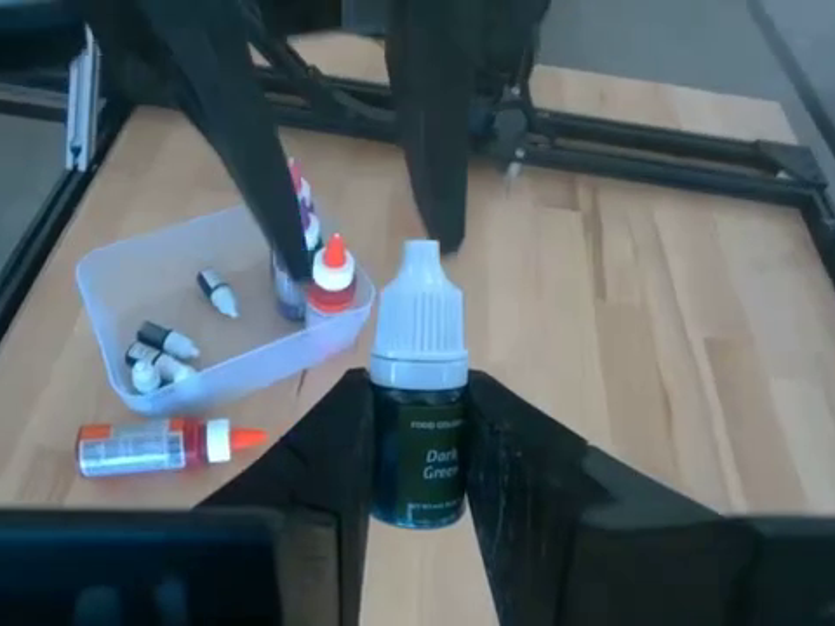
Q1. Give the along-axis distance from the fingertip plane to the red-capped bottle at (148, 447). (in centimeters) Reply in plain English.
A1. In the gripper's forward direction, the gap from the tips to the red-capped bottle at (148, 447) measures 21.2 cm.

Q2. To get the tool pointing straight at the red-capped bottle at (148, 447), which way do I go and by how much (centimeters)? Reply in plain English.
A2. Getting the TCP in line with the red-capped bottle at (148, 447) takes 14.2 cm to the left and 15.1 cm down.

Q3. In 3D, how far are the fingertips from the small dark food coloring bottle at (420, 442) (centimeters)? Reply in plain English.
A3. Measured at the fingertips, my distance to the small dark food coloring bottle at (420, 442) is 1.4 cm.

